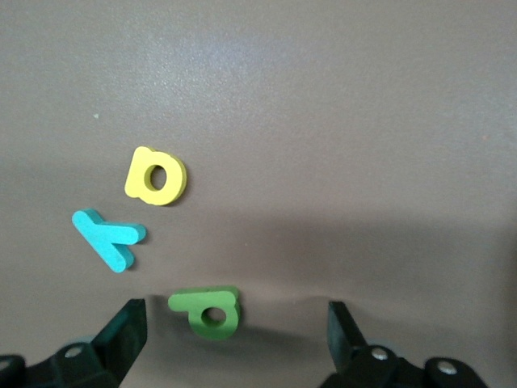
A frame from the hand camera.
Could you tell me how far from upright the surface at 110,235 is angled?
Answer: About 89°.
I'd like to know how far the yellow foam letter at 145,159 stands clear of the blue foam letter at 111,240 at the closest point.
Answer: About 1cm.
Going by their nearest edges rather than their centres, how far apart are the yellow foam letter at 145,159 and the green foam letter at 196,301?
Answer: About 4cm.
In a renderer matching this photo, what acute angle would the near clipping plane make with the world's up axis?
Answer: About 83°.
